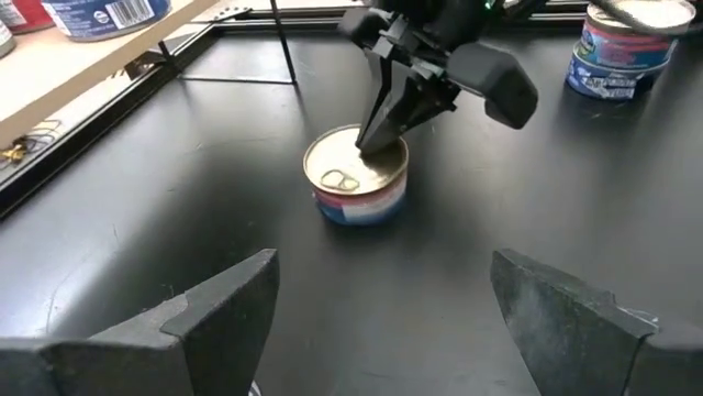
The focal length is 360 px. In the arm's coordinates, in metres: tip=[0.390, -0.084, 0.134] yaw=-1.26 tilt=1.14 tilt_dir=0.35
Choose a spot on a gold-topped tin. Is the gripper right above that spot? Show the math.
Gold-topped tin: at (356, 175)
Going straight down, the gripper lands: below the image
Gap right in the image: about -0.017 m
Gap up in the image: about 0.150 m
Image right, in the arm's axes = (cos(yaw), sin(yaw)) = (cos(-1.26), sin(-1.26)) = (0.306, -0.952)
Image up, in the arm's axes = (-sin(yaw), cos(yaw)) = (0.952, 0.306)
Move = gap right * image right + gap up * image up = -0.017 * (0.306, -0.952) + 0.150 * (0.952, 0.306) = (0.138, 0.062) m
Goal = tip + move = (0.390, -0.084) + (0.138, 0.062) = (0.528, -0.022) m
Distance to move = sqrt(0.138^2 + 0.062^2) = 0.151 m
Lined up (within 0.02 m)? 0.151 >= 0.02, so no
